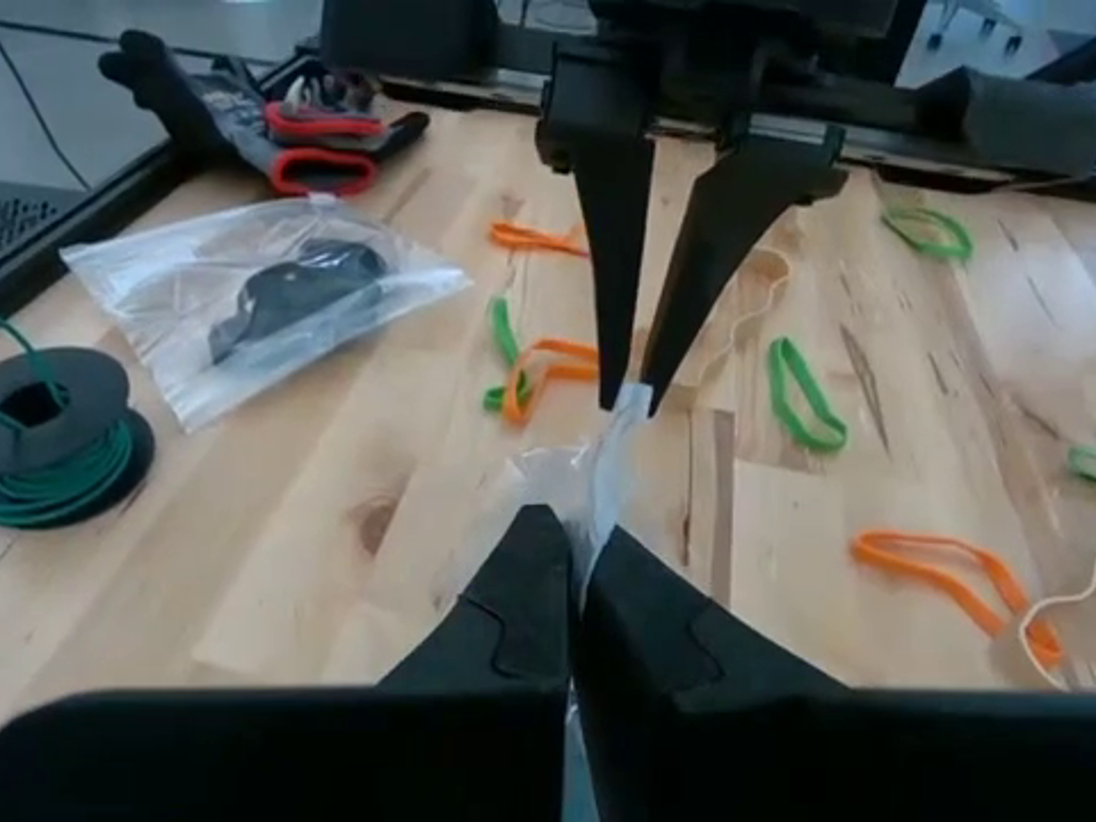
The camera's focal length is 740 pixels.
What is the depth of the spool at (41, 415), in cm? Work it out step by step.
Physical size ≈ 7.2 cm
Endpoints: (5, 524), (64, 349)
Size in the image = √((64 − 5)² + (524 − 349)²) = 185 px
Distance = focal length × physical size ÷ size in the image = 740 × 7.2 ÷ 185 = 28.8 cm
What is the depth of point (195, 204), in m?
0.460
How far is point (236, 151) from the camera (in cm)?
46.7
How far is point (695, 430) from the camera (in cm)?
34.2
